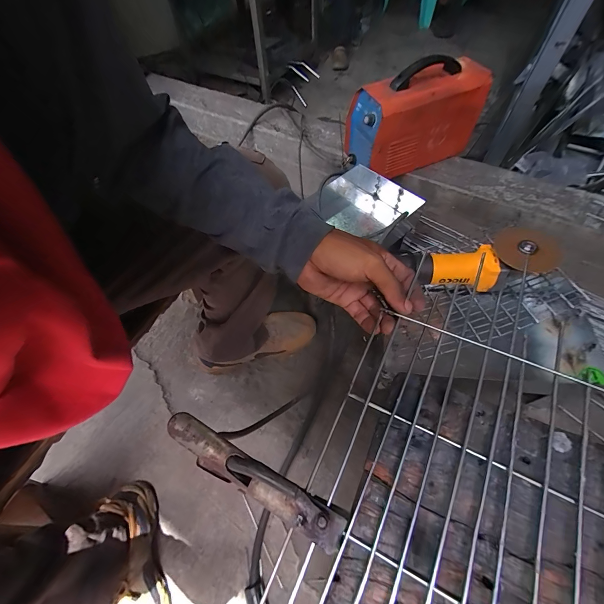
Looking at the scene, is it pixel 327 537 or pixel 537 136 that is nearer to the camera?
pixel 327 537

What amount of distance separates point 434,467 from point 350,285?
0.591ft

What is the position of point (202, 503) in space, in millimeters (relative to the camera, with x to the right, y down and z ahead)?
(-194, 394, 578)

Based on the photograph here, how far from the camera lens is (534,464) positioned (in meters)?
0.23

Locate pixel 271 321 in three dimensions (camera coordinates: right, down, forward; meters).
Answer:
(-0.071, 0.047, 0.701)

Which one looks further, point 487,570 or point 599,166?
point 599,166

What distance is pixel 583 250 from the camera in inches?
29.60

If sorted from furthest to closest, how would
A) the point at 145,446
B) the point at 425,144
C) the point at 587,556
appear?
the point at 425,144 > the point at 145,446 > the point at 587,556

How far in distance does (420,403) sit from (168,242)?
12.23 inches

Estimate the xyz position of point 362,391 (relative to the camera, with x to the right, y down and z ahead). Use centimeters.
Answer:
(13.5, 19.8, 65.5)

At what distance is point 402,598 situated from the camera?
7.95 inches

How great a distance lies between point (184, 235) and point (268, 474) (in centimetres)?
25.8

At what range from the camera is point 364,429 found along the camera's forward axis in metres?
0.60

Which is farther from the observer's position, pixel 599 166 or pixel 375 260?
pixel 599 166

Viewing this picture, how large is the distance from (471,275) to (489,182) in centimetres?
46.7

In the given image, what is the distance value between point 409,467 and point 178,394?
1.921 ft

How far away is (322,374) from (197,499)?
349mm

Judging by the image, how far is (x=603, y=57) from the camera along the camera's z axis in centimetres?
105.4

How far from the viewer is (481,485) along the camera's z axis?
9.01 inches

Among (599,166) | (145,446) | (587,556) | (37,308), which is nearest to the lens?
(37,308)

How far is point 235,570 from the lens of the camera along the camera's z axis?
0.52 metres

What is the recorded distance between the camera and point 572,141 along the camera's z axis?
1167 mm

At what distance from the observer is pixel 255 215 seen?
281 mm
